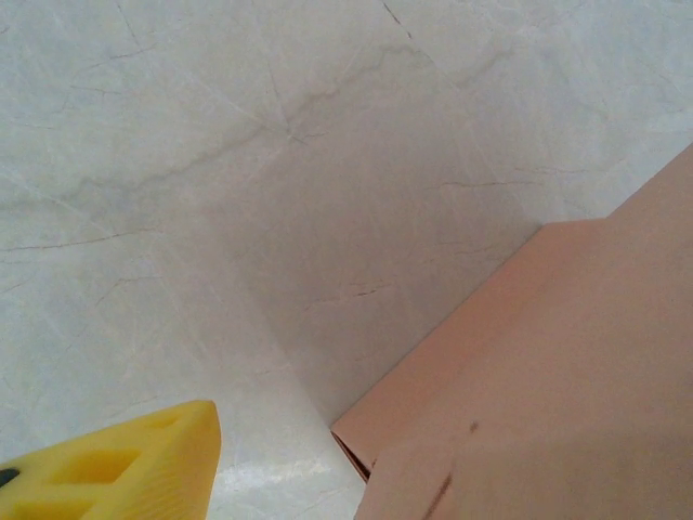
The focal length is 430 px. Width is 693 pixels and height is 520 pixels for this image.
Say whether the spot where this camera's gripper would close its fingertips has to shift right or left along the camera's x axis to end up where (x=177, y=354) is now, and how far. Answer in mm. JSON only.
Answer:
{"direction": "left", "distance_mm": 57}

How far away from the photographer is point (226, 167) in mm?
149

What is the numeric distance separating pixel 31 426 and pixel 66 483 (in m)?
0.088

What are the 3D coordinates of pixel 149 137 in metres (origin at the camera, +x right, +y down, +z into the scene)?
(-0.062, -0.041, 0.138)

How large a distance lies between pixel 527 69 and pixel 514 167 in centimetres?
4.9

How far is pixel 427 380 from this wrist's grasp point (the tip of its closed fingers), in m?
0.083

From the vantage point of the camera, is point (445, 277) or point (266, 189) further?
point (445, 277)

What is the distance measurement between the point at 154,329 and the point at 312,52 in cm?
11.6

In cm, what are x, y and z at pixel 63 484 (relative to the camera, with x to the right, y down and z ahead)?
(-4.0, 3.2, 6.1)

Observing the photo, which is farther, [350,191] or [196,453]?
[350,191]

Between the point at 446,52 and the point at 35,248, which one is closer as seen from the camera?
the point at 35,248

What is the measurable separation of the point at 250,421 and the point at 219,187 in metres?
0.088

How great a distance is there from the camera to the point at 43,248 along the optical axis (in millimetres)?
127

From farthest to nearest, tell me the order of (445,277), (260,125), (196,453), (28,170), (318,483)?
(445,277), (318,483), (260,125), (28,170), (196,453)

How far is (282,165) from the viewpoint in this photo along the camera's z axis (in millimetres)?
158

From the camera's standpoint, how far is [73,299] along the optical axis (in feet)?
0.433

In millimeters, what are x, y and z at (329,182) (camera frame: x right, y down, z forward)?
(-4, -31, 167)

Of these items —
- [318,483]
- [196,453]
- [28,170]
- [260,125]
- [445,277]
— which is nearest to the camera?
[196,453]

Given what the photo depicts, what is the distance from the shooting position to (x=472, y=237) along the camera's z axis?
7.94 inches

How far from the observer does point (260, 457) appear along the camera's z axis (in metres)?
0.163

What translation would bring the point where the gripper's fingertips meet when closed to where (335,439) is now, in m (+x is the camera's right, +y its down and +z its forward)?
(-0.003, 0.039, 0.084)

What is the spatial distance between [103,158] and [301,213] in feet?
0.225

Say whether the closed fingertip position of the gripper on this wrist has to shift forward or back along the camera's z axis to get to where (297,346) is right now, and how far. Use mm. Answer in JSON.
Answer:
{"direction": "forward", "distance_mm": 74}

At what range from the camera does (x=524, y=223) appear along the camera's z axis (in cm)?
21.6

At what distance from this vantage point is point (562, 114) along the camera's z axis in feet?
0.731

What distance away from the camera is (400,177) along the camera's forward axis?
0.181 m

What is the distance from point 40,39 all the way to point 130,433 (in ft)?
0.389
